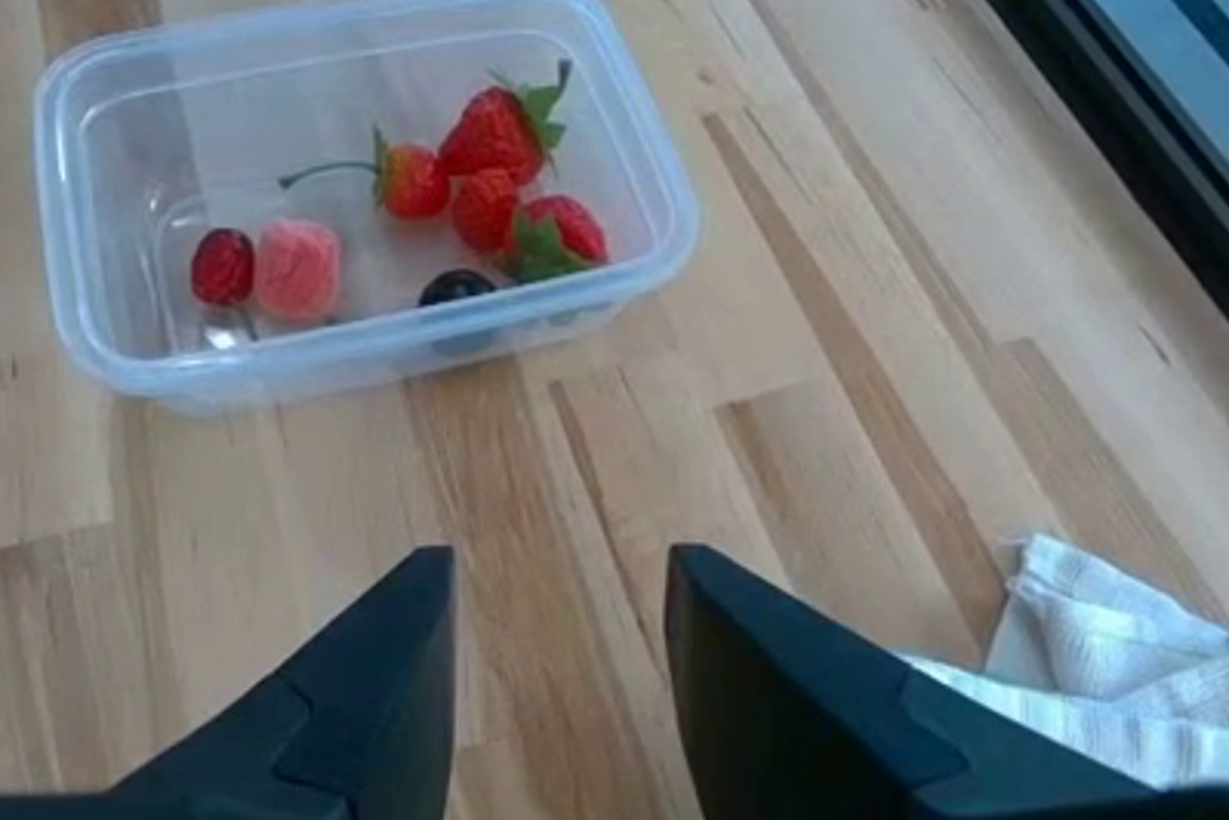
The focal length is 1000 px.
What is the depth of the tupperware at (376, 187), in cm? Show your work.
True size ≈ 18.1 cm
Edge pixels: (43, 243), (669, 139)
Size in pixels = √((669 − 43)² + (243 − 139)²) = 635 px
Distance from the camera = focal length × true size / size in pixels = 1000 × 18.1 / 635 = 28.5 cm
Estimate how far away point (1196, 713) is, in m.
0.252
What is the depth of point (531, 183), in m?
0.337
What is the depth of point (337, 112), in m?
0.339
